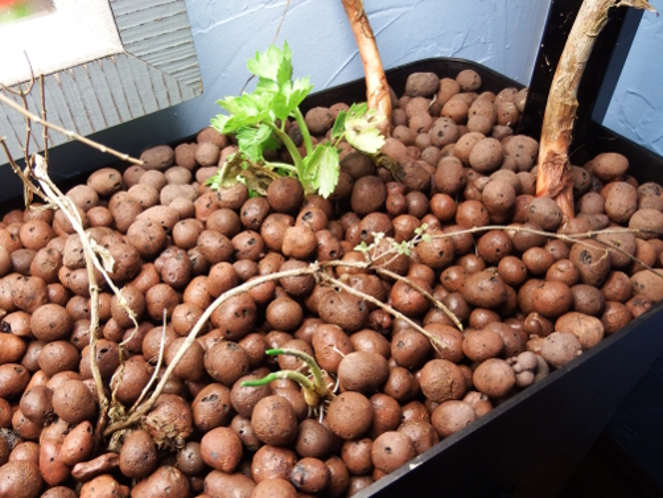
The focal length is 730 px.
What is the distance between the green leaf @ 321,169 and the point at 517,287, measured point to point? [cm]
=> ~8.8 cm
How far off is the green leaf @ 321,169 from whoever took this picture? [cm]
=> 28.9 cm or so.
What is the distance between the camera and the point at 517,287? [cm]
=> 27.8 cm or so.
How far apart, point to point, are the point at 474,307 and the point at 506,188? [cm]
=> It's about 5.1 cm.
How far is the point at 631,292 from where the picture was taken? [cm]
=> Looks like 27.1 cm.
